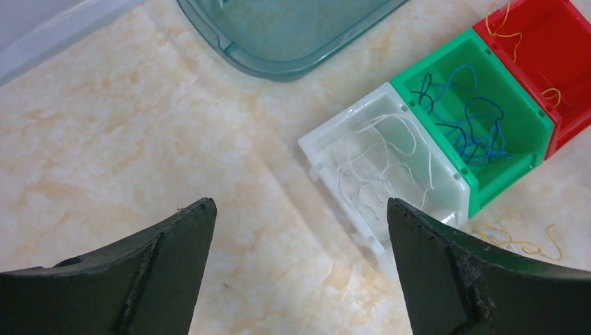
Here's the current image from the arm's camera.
Input: side-to-side offset of the labelled teal container @ (x=526, y=123) from fingertips
[cm] Format: JSON Use signs: + is right.
Output: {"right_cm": 25.4}
Input: Does the TCP fall short of the labelled teal container @ (x=526, y=123) after 37 cm along its heading? Format: JSON
Output: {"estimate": false}
